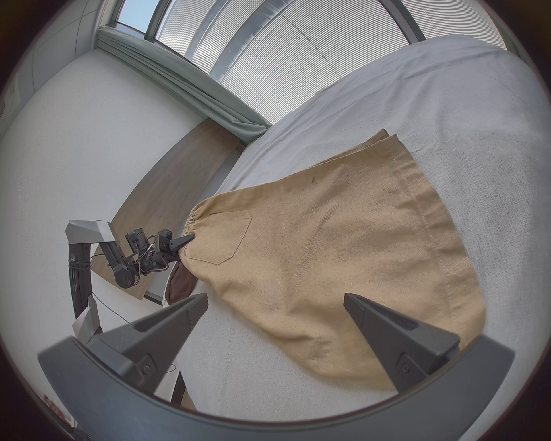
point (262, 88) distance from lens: 90 centimeters
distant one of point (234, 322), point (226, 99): point (226, 99)
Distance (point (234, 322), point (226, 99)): 140 centimeters
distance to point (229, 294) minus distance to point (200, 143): -86 centimeters
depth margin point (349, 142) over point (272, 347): 10 centimeters
